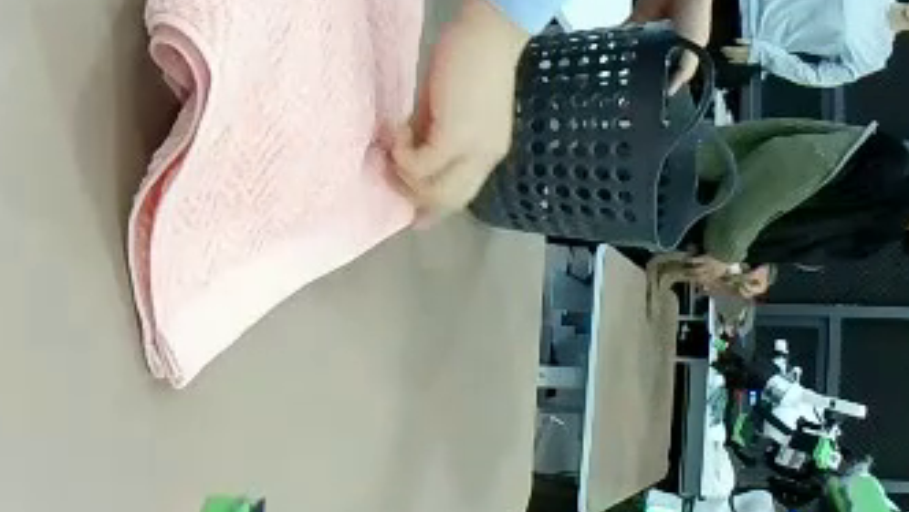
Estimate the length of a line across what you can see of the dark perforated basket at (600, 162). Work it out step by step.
Actual size ≈ 20.7 cm
Edges: (597, 243), (624, 28)
Apparent size = sqrt((624 - 597)^2 + (243 - 28)^2) = 217 px
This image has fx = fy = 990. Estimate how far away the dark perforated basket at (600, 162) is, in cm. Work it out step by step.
Distance = focal length * actual size / apparent size = 990 * 20.7 / 217 = 94.4 cm
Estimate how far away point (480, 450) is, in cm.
104.0
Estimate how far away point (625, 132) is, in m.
0.88
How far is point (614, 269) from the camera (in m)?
2.28
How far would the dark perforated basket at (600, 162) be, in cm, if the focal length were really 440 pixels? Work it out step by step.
Distance = focal length * actual size / apparent size = 440 * 20.7 / 217 = 42.0 cm
